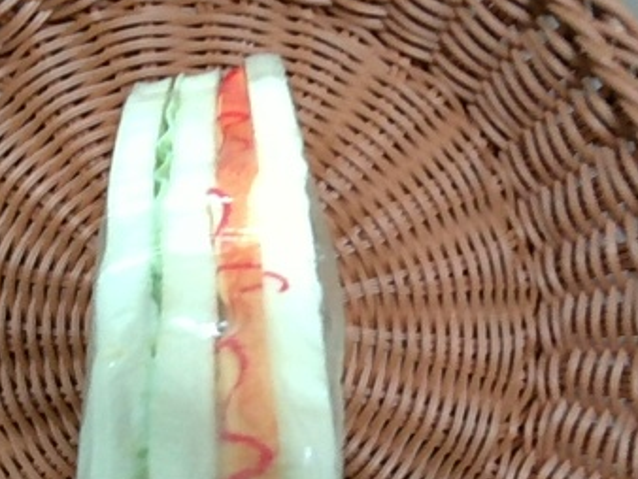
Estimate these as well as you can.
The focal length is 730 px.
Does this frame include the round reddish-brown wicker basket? Yep.
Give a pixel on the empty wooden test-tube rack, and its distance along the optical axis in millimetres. The camera can't see the empty wooden test-tube rack from here.
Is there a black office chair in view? Nope.
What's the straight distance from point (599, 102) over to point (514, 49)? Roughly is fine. 29 millimeters.
